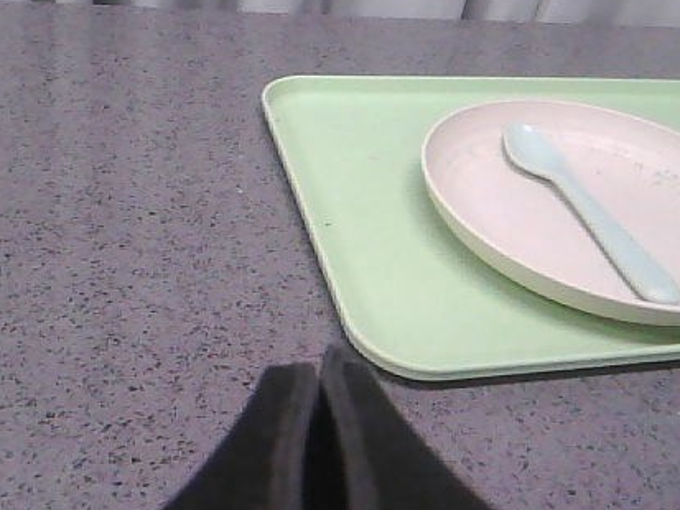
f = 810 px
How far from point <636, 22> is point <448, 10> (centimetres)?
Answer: about 19.6 centimetres
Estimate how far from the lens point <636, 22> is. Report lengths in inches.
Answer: about 29.9 inches
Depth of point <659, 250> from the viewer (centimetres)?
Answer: about 43.3 centimetres
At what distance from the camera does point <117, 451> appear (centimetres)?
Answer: about 29.1 centimetres
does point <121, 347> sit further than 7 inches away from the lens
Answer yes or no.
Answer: yes
